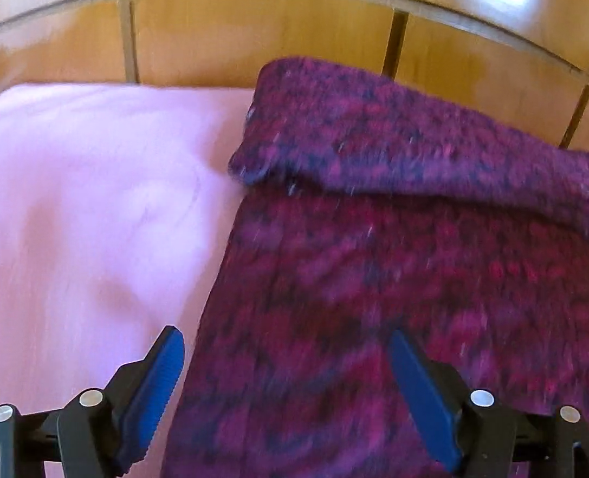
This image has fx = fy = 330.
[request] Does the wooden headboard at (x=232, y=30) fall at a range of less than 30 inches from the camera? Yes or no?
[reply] Yes
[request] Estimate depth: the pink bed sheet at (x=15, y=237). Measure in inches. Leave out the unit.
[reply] 7.1
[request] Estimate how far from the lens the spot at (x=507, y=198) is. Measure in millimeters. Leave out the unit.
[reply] 212
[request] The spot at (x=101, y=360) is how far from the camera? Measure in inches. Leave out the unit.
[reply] 5.3
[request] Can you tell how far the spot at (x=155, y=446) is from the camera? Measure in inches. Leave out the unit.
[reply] 4.4
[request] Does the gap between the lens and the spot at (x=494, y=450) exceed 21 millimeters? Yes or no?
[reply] Yes
